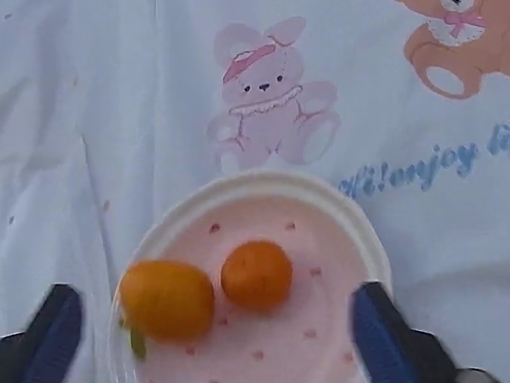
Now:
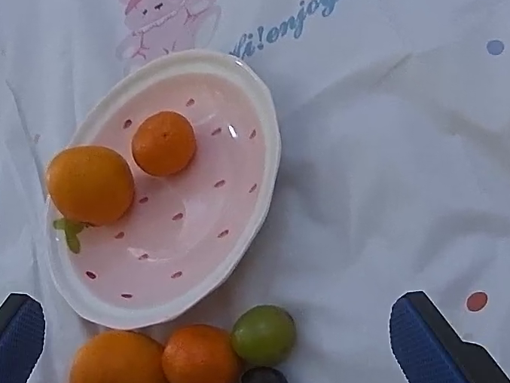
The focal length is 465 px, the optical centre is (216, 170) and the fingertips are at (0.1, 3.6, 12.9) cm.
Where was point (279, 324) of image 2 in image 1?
out of view
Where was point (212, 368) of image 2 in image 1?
out of view
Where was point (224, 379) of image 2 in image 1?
out of view
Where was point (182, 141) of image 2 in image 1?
[278, 280]
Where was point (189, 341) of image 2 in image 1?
out of view
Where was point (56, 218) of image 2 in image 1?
[122, 318]
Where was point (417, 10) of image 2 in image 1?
out of view
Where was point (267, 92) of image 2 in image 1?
[382, 253]
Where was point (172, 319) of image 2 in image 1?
out of view
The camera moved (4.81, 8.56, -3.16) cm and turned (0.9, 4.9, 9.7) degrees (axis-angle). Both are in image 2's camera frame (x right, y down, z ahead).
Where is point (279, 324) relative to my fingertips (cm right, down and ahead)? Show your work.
Same point in image 1: out of view, so can't triangulate
Depth ~ 22.0 cm
Right of the camera ~ 3.1 cm
Down from the camera ~ 7.6 cm
Offset = (right, down, depth) - fingertips = (3.1, 7.6, 22.0) - (0.1, 3.6, 12.9) = (3.0, 4.0, 9.1) cm
Between the fingers? no
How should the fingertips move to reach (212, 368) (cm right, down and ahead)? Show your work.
Same point in image 1: out of view, so can't triangulate
Depth ~ 22.0 cm
Right of the camera ~ -0.2 cm
Down from the camera ~ 10.0 cm
Offset = (right, down, depth) - fingertips = (-0.2, 10.0, 22.0) - (0.1, 3.6, 12.9) = (-0.3, 6.4, 9.1) cm
Between the fingers? no
